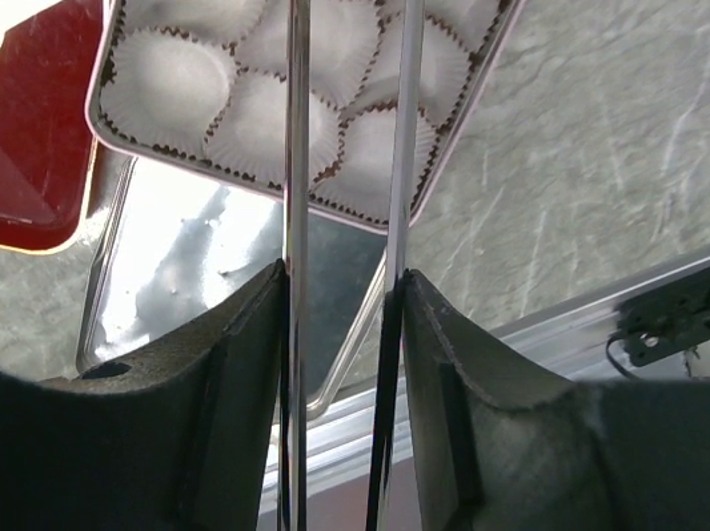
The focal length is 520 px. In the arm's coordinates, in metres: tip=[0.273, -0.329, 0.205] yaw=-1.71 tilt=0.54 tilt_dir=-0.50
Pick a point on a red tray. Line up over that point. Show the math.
Red tray: at (16, 141)
Going straight down, the gripper lands at: (296, 130)
Error right in the image ~ -0.161 m
Error up in the image ~ 0.000 m
Image right, in the arm's axes = (cos(yaw), sin(yaw)) = (cos(-1.71), sin(-1.71)) = (-0.139, -0.990)
Image up, in the arm's axes = (-sin(yaw), cos(yaw)) = (0.990, -0.139)
Move = error right * image right + error up * image up = -0.161 * (-0.139, -0.990) + 0.000 * (0.990, -0.139) = (0.022, 0.159) m
Target = tip + move = (0.273, -0.329) + (0.022, 0.159) = (0.295, -0.170) m
Length of the move = sqrt(0.022**2 + 0.159**2) = 0.161 m
Lined up already (within 0.02 m)? 0.161 >= 0.02, so no
